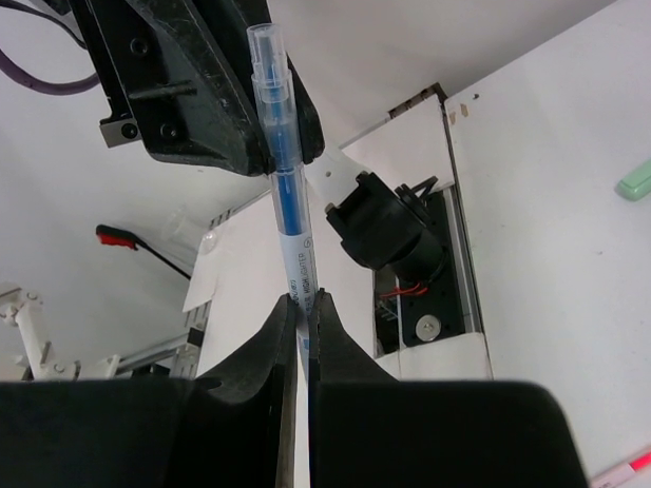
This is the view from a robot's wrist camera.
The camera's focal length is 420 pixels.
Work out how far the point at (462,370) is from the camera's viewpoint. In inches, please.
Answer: ~16 inches
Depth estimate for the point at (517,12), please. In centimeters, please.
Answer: ~56 centimeters
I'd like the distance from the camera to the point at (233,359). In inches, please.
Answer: ~3 inches
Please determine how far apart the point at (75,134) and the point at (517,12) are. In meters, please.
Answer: ~0.79 meters
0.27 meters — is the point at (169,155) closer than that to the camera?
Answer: yes
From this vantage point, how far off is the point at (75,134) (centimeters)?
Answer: ~80 centimeters
